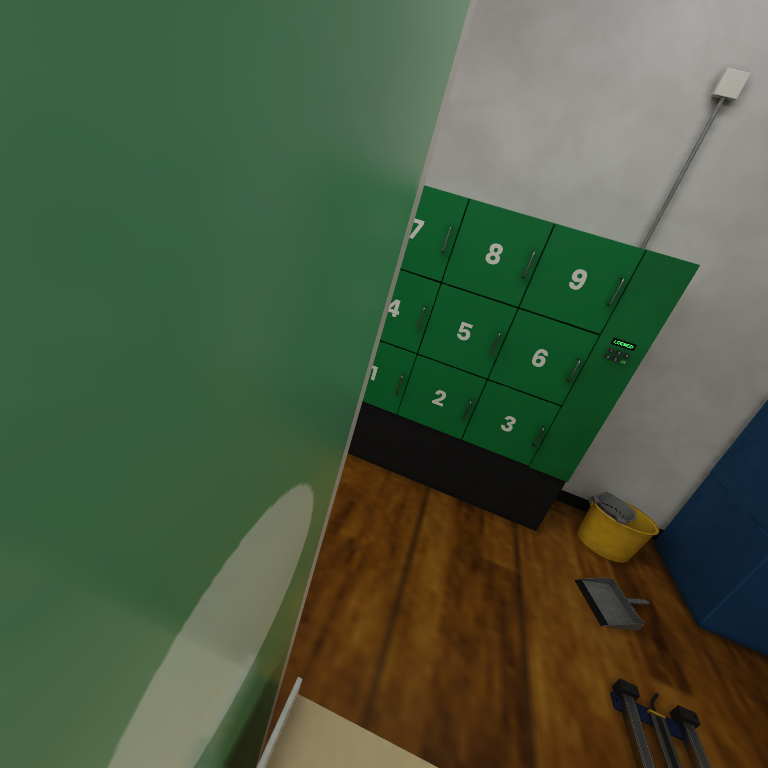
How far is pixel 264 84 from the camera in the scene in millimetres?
107

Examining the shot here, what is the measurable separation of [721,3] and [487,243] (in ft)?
4.54

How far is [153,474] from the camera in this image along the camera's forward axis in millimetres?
123

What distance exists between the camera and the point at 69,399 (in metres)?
0.09

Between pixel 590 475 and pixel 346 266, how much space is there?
274.2 centimetres

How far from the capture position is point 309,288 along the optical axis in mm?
185

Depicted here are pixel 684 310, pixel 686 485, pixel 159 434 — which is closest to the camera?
pixel 159 434

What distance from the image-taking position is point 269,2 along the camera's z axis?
3.87 inches

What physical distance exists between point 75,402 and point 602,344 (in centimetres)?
203.7

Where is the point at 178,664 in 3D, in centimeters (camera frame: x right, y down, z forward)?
(-10.9, 14.9, 19.8)

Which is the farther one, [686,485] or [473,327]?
[686,485]

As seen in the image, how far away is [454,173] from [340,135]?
225.9cm

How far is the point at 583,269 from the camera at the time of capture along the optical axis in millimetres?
1701

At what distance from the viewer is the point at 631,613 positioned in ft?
6.08

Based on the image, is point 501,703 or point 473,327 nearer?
point 501,703

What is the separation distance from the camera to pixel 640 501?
2.45 m

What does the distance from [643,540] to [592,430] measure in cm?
77.3

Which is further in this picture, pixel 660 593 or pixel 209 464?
pixel 660 593

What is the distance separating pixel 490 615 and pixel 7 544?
76.32 inches

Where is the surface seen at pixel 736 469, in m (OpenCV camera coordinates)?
(1.929, 0.468, 2.040)

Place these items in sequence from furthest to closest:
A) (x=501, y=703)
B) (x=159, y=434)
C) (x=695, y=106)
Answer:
1. (x=695, y=106)
2. (x=501, y=703)
3. (x=159, y=434)

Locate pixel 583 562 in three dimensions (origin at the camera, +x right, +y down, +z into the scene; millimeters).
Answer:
(1133, 1014, 2117)

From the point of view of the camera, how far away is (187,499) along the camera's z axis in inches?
5.82
